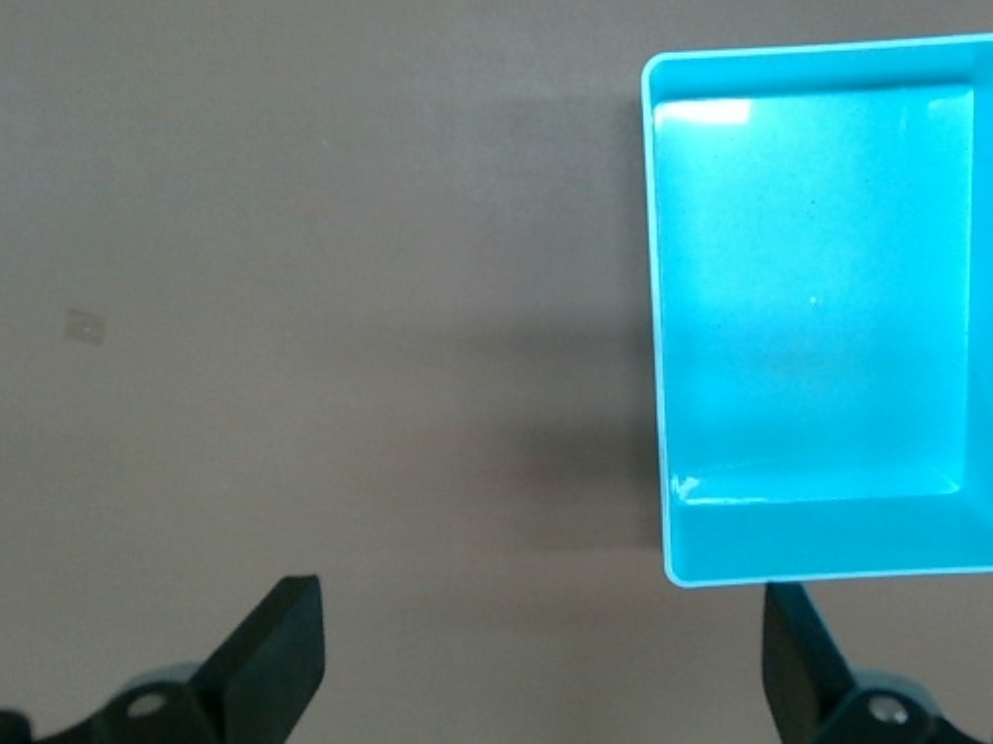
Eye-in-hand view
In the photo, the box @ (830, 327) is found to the right of the gripper.
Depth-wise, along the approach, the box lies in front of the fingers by 376 millimeters.
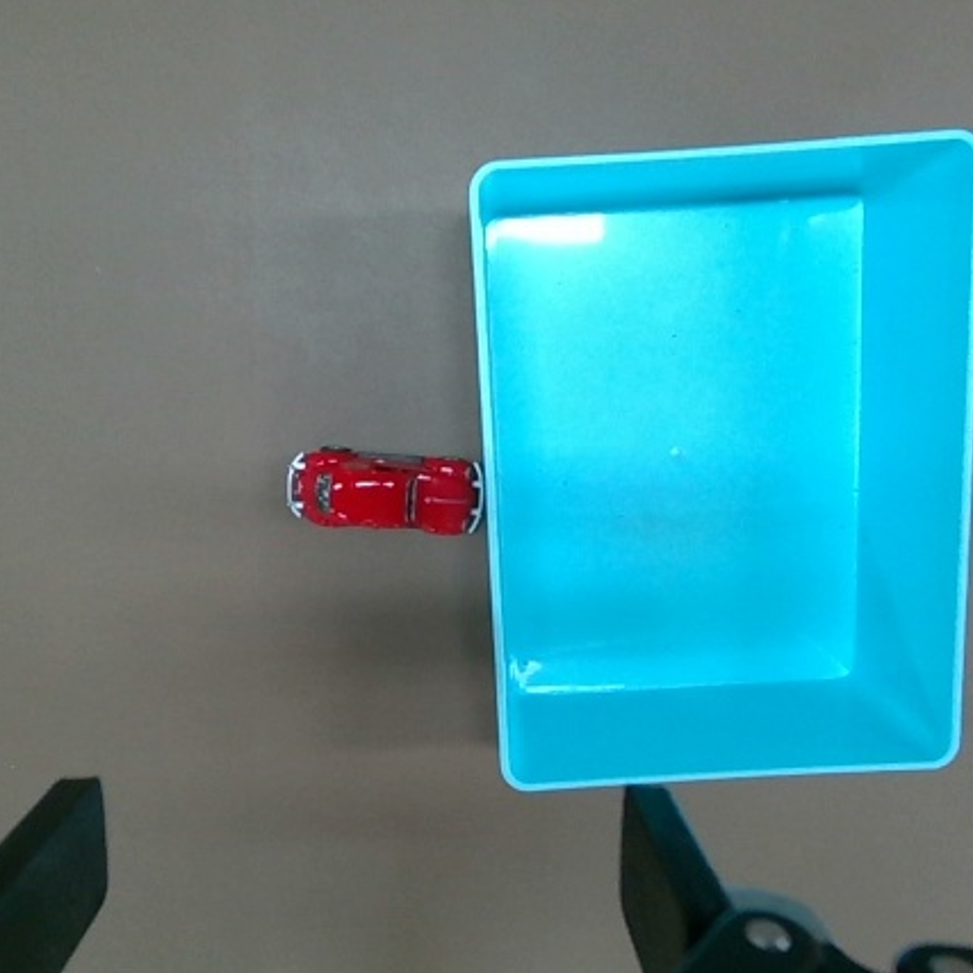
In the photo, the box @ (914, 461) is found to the right of the gripper.
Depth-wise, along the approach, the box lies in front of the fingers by 313 millimeters.
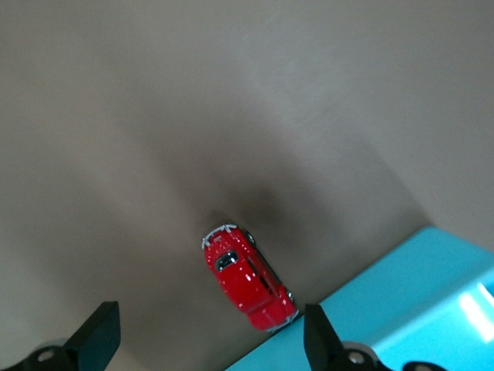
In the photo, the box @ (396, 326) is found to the right of the gripper.
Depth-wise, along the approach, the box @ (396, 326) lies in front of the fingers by 38 millimeters.
